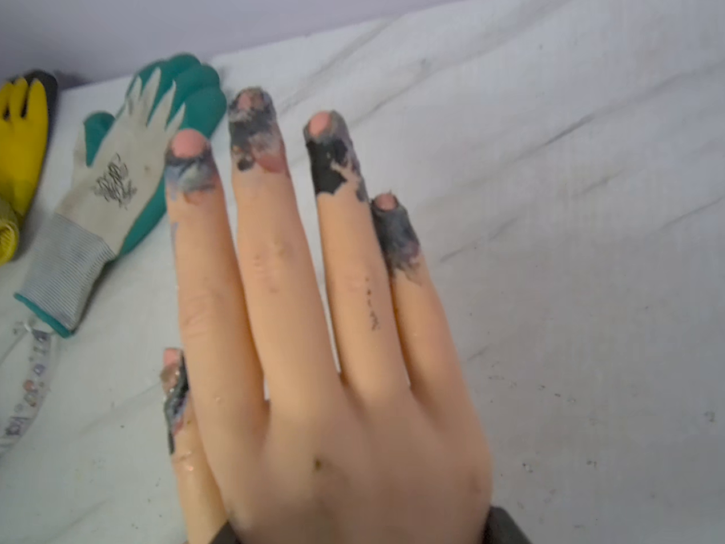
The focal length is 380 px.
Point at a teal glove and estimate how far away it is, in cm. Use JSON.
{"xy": [110, 211], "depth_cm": 29.4}
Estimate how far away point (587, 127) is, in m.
0.209
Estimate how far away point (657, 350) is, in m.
0.166
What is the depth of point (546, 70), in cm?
22.8
